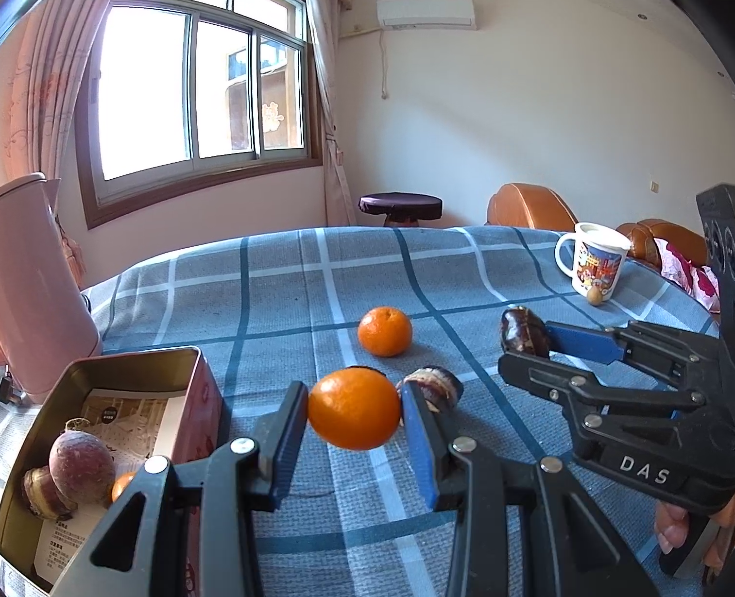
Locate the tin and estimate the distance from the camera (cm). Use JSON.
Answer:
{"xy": [134, 366], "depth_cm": 18.3}

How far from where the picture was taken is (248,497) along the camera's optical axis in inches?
2.33

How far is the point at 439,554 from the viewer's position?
4.19 inches

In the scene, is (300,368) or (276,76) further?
(276,76)

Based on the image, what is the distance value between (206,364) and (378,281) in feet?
0.767

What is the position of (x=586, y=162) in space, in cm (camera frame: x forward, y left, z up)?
(182.1, -186.9, 118.5)

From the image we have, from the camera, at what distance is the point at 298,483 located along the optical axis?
5.81 inches

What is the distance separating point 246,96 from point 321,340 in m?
1.838

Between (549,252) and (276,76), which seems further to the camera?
(276,76)

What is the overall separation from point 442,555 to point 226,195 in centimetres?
158.1

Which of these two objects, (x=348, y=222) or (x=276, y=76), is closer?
(x=276, y=76)

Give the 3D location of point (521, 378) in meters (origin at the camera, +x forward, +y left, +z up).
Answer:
(0.130, -0.077, -0.038)

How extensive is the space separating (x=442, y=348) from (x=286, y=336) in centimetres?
15.1

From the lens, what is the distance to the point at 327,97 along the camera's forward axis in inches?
74.87

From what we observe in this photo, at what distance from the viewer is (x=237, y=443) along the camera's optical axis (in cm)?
7.3

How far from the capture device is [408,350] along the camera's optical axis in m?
0.266

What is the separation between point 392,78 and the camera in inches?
78.48

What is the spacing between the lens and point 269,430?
3.27 inches
